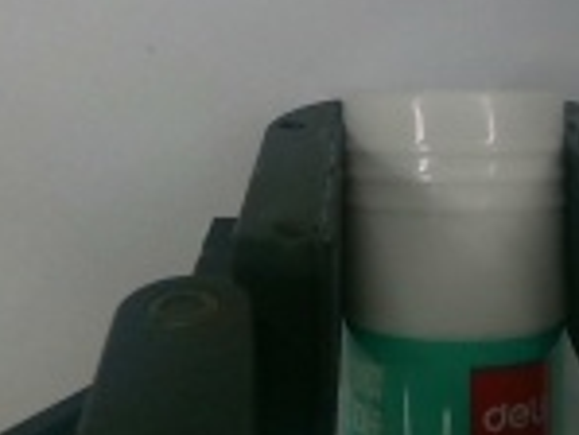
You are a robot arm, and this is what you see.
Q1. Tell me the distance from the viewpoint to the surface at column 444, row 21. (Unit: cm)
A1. 10.6 cm

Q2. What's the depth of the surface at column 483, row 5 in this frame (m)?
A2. 0.106 m

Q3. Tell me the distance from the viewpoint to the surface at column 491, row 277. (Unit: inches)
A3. 3.4 in

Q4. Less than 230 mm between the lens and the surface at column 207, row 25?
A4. yes

